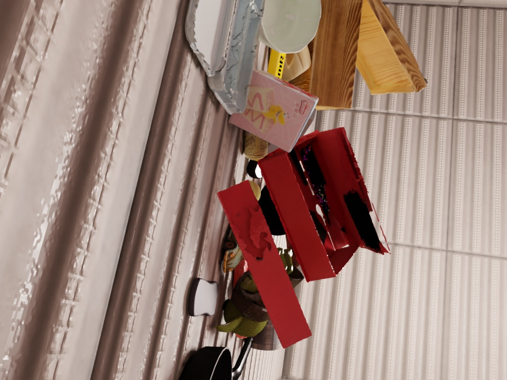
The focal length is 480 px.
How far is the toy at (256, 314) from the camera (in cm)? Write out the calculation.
Edges: (290, 249), (225, 333)
Physical size ≈ 16.6 cm
Size in pixels = √((290 − 225)² + (333 − 249)²) = 106 px
Distance = focal length × physical size / size in pixels = 480 × 16.6 / 106 = 75.2 cm
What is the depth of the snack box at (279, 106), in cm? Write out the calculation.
Edges: (247, 92), (308, 122)
Physical size ≈ 9.4 cm
Size in pixels = √((308 − 247)² + (122 − 92)²) = 68 px
Distance = focal length × physical size / size in pixels = 480 × 9.4 / 68 = 66.4 cm
